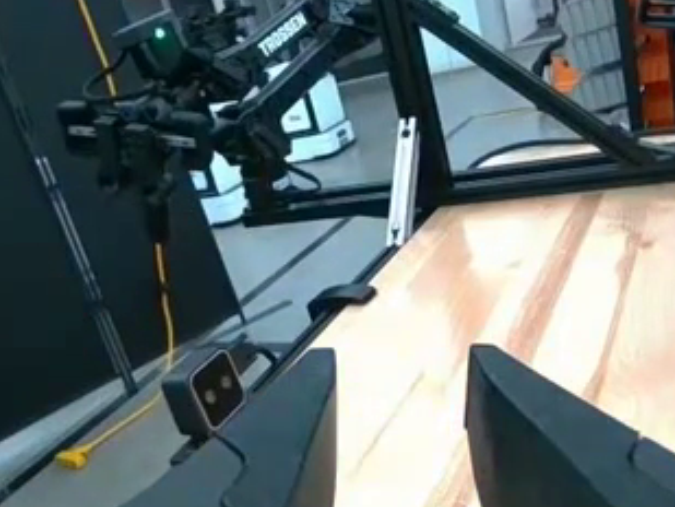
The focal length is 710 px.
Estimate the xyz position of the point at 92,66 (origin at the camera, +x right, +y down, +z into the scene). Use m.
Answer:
(-0.852, -0.650, 2.445)

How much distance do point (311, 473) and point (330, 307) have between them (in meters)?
0.552

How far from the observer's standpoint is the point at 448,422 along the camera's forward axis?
0.420 metres

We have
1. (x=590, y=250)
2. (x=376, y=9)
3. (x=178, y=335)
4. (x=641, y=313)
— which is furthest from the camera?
(x=178, y=335)

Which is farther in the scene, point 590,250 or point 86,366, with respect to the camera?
point 86,366

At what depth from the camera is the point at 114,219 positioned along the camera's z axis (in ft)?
8.270

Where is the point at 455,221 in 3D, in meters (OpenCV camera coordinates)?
(0.125, -0.033, 0.750)

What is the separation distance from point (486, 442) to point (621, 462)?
0.028 m

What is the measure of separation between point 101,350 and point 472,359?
2.552 meters

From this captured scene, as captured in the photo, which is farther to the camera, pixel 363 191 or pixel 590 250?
pixel 363 191

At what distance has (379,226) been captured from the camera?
0.836m

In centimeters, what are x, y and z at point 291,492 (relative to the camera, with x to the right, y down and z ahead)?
(-0.4, 2.2, 6.4)

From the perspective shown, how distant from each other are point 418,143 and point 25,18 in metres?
1.965

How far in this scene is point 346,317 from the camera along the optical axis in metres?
0.598

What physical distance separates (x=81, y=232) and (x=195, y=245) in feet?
1.554

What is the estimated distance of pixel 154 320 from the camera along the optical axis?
2.641 meters

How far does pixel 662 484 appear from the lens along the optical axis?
6.3 centimetres

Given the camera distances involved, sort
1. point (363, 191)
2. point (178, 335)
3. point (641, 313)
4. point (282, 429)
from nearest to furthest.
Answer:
1. point (282, 429)
2. point (641, 313)
3. point (363, 191)
4. point (178, 335)

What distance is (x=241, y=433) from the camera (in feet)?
0.246

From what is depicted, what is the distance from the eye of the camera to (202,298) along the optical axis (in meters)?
2.794

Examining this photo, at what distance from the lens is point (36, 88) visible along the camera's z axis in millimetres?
2301

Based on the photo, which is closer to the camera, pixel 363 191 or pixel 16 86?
pixel 363 191

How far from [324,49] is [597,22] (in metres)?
2.067
